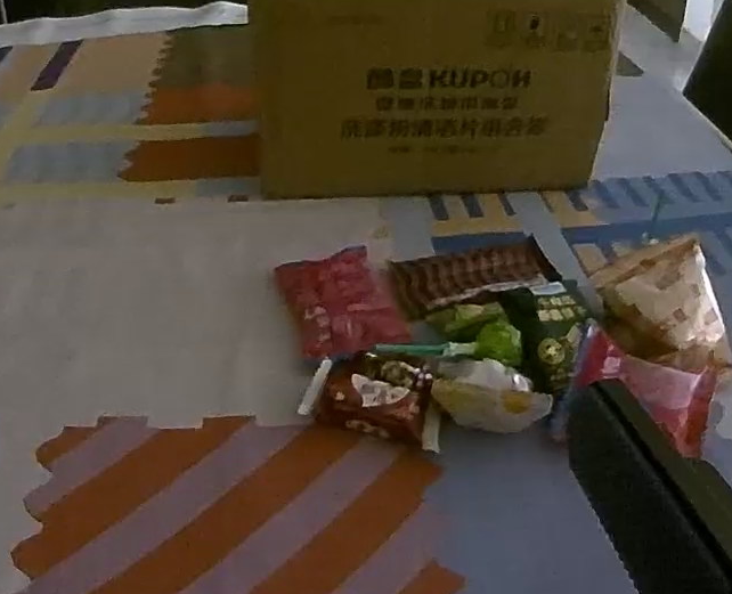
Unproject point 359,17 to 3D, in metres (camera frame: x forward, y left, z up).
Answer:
(0.377, 0.001, 0.158)

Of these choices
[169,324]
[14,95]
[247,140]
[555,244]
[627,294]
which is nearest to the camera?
[627,294]

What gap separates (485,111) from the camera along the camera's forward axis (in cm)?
42.8

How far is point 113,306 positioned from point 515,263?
23.3cm

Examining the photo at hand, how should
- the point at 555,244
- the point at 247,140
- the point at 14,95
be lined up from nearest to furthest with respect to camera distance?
1. the point at 555,244
2. the point at 247,140
3. the point at 14,95

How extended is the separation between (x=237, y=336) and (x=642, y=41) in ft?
9.629

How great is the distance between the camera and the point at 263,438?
31.8cm

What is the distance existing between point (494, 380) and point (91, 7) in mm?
823

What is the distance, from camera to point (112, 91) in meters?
0.597

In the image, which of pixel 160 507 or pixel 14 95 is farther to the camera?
pixel 14 95

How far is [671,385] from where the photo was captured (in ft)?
0.985

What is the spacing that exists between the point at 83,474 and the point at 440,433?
0.164 metres

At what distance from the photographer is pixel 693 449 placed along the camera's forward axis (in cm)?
29.4

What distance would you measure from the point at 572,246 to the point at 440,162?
0.337 feet

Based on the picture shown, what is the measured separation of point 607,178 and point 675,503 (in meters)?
0.451

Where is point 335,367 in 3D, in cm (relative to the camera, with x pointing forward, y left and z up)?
(33.6, 1.4, -3.4)

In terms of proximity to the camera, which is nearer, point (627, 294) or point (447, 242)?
point (627, 294)

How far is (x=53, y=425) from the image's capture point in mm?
313

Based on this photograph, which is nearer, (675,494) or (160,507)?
(675,494)

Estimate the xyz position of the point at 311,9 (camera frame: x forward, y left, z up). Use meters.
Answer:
(0.371, 0.029, 0.161)

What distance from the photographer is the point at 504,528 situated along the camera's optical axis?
0.936 feet

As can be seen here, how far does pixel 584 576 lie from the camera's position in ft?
0.874

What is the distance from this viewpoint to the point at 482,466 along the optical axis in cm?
30.9
